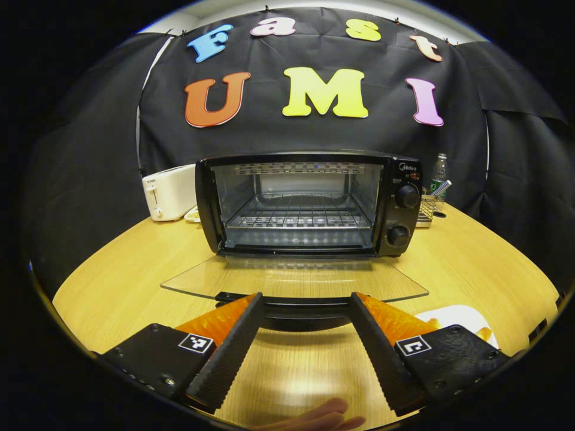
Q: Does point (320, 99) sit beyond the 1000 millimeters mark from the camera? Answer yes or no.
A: No.
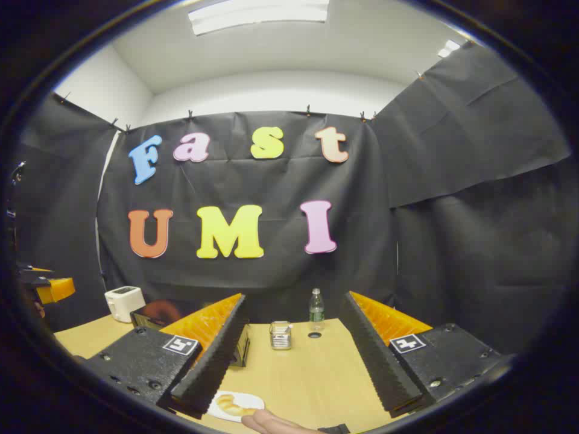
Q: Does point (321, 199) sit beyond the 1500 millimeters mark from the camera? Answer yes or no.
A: No.
